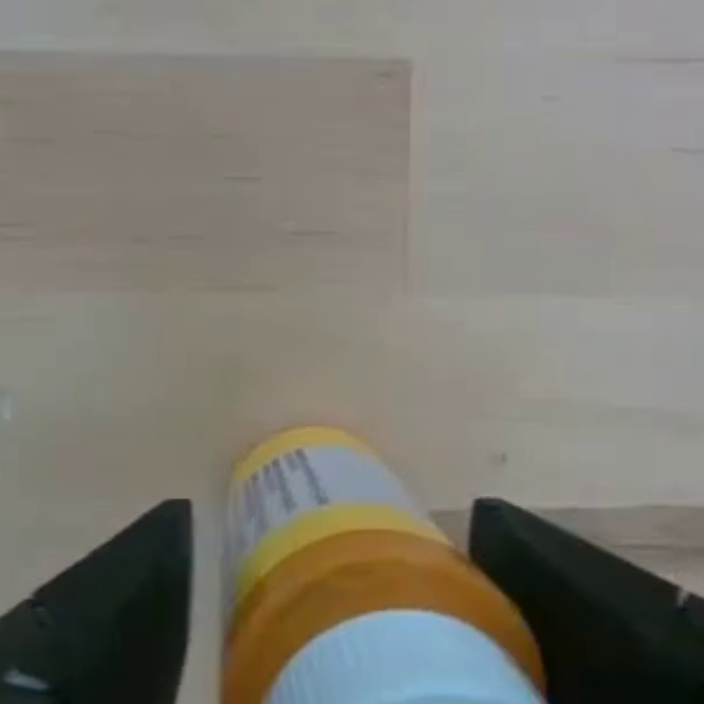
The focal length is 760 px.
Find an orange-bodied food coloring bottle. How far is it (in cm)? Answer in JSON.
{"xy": [364, 637], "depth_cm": 6.7}
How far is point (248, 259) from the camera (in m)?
0.148
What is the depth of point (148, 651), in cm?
7.8
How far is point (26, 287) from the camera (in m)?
0.146
